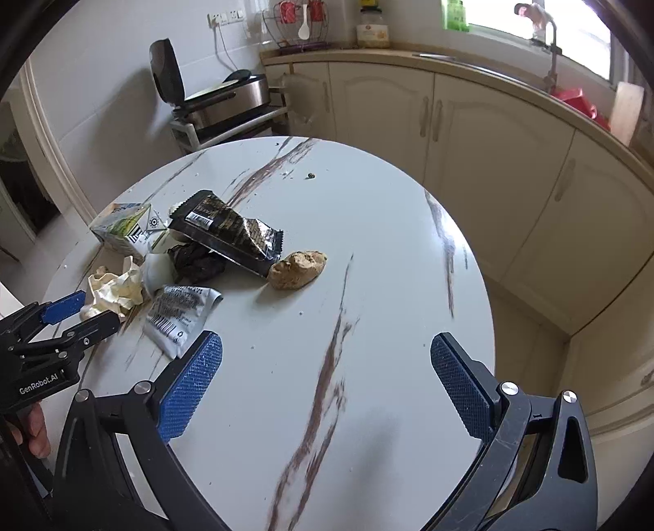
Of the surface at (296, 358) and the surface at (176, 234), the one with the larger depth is the surface at (176, 234).
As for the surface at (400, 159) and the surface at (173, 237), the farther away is the surface at (400, 159).
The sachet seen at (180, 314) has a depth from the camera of 0.163 meters.
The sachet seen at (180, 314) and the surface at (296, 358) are 0.095 meters apart.
